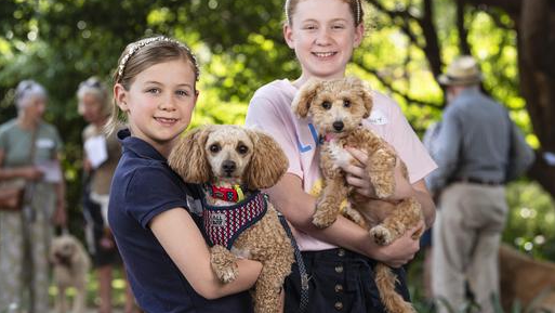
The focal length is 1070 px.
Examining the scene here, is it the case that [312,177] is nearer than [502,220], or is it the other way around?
[312,177]

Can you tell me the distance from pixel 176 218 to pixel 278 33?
975cm

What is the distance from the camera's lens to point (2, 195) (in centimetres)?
963

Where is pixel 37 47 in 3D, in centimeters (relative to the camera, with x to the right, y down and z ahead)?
(-381, -173, 1690)

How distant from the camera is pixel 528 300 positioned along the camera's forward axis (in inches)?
339

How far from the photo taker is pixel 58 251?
32.5 ft

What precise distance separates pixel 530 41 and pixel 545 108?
2.67 m

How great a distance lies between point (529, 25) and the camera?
33.5 ft

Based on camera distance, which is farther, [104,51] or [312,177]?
[104,51]

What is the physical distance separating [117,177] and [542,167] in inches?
426

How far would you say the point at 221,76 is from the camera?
519 inches

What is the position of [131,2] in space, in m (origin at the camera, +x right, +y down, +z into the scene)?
(-1.66, -1.75, 12.11)

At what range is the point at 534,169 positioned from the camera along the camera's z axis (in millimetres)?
13075

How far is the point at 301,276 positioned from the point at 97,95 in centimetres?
603

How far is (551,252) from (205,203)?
9.78 m

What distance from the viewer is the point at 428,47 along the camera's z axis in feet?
45.3

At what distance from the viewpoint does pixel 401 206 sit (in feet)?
11.4

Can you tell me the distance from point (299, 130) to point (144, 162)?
2.29 ft

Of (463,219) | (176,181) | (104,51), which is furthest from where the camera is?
(104,51)

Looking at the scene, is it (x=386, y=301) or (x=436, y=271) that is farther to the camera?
(x=436, y=271)

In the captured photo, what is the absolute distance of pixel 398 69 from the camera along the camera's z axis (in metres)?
19.0

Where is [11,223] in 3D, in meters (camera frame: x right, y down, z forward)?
(-2.45, 0.62, 9.80)

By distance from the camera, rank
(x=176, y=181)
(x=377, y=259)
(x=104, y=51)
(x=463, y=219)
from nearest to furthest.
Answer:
(x=176, y=181), (x=377, y=259), (x=463, y=219), (x=104, y=51)
